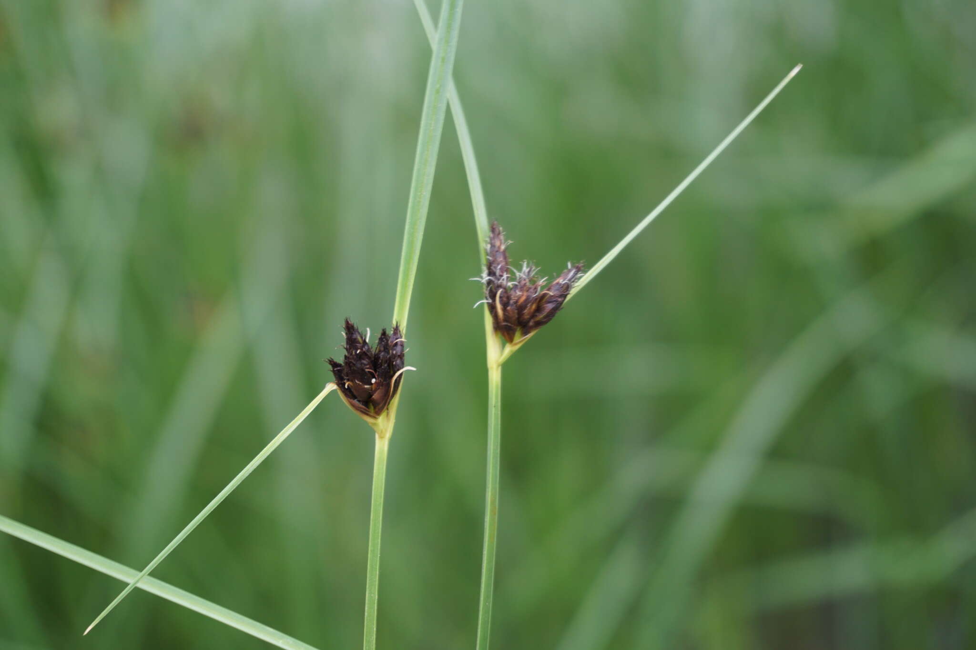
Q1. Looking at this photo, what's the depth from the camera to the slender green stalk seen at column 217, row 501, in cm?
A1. 17.8

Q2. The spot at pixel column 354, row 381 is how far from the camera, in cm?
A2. 19.1

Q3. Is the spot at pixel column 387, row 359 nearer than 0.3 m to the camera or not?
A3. Yes

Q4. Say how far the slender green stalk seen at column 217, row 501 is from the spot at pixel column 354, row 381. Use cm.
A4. 3.3

